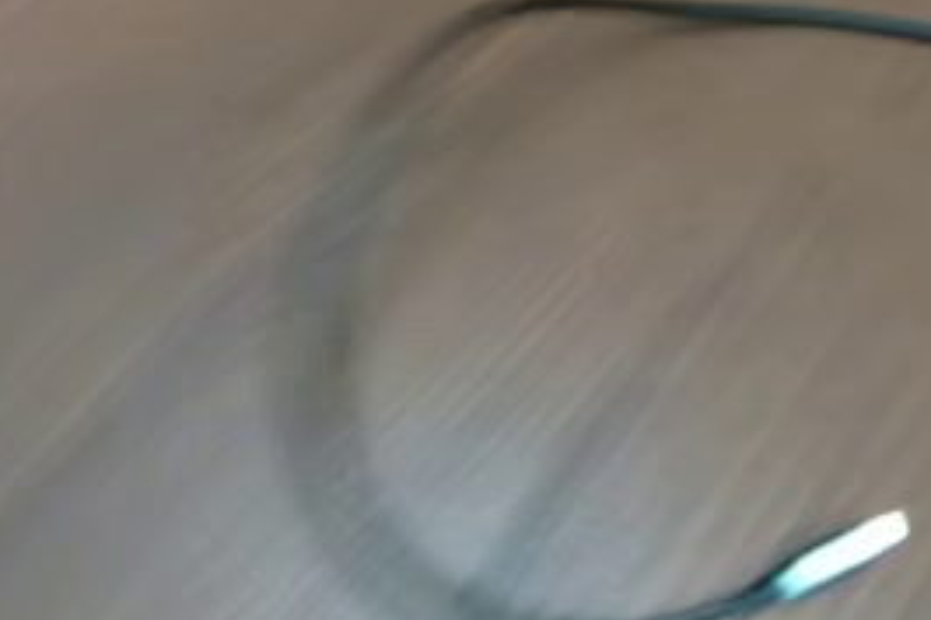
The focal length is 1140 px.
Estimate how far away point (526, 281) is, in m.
0.327
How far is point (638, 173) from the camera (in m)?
0.343
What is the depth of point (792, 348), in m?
0.331
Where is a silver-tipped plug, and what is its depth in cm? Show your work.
Pixel: (852, 548)
Endpoints: (771, 593), (906, 519)
Span in pixels = sqrt((906 - 771)^2 + (593 - 519)^2) = 154 px
True span: about 4.4 cm
Distance from the camera = focal length * true span / span in pixels = 1140 * 4.4 / 154 = 32.6 cm
